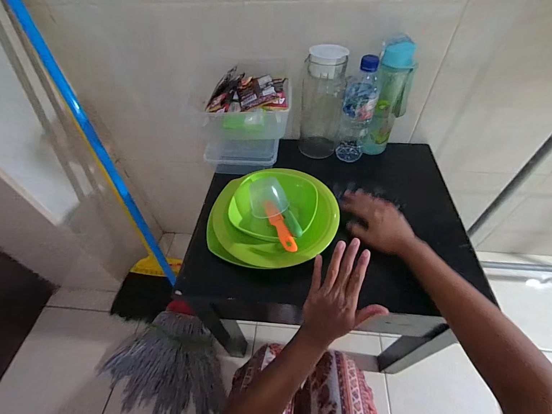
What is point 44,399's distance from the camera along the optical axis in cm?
79.0

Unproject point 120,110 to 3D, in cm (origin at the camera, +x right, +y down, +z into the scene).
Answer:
(-46.8, -28.9, 80.1)

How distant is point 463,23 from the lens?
496mm

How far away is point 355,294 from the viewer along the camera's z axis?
0.391 meters

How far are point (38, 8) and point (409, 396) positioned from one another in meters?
1.274

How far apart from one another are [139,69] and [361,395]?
1.020 metres

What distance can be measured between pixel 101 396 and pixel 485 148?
1282mm

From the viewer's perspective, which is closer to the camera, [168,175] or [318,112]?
[318,112]

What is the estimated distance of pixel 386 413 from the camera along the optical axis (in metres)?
0.744

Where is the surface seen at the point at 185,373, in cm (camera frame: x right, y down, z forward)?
(-26.9, 49.7, 79.7)

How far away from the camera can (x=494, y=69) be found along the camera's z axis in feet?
1.951

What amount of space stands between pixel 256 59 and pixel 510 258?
121.9cm

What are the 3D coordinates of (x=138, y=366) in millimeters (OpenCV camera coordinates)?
(-416, 483, 809)

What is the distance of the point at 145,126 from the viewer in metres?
0.901

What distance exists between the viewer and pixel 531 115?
0.611 meters

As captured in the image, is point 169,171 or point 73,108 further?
point 169,171

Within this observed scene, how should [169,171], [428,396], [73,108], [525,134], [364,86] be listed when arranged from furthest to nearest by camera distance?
[169,171], [428,396], [525,134], [73,108], [364,86]

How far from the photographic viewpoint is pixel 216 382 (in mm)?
782

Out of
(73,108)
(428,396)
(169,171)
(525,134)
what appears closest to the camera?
(73,108)

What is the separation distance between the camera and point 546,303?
1001 mm

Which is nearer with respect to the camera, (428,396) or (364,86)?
(364,86)

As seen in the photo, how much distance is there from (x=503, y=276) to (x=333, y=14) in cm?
119.2

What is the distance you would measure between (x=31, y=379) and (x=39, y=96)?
0.837m
